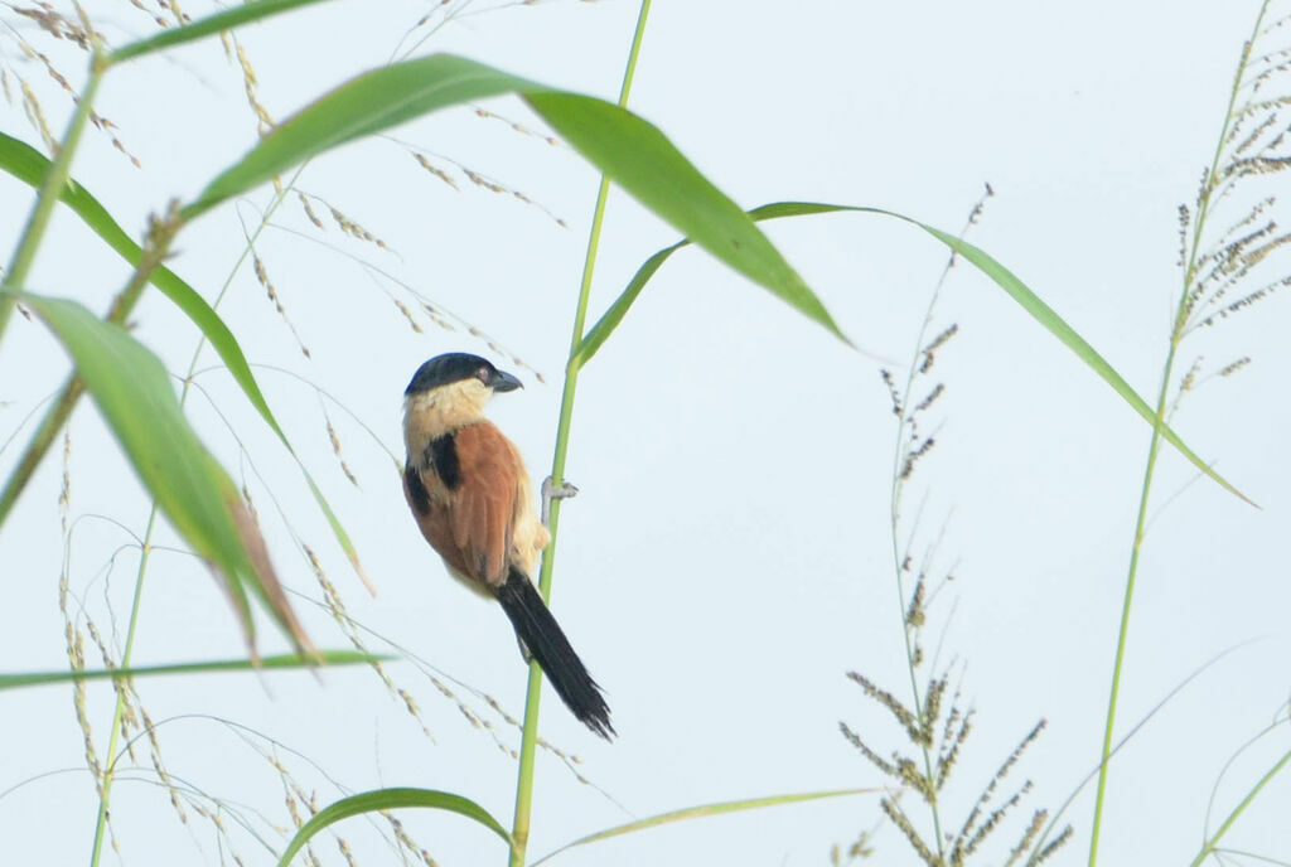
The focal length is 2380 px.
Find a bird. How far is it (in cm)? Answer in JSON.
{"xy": [488, 516], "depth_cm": 88.2}
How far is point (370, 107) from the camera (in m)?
0.462
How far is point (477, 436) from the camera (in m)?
0.924
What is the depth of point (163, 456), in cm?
43.6
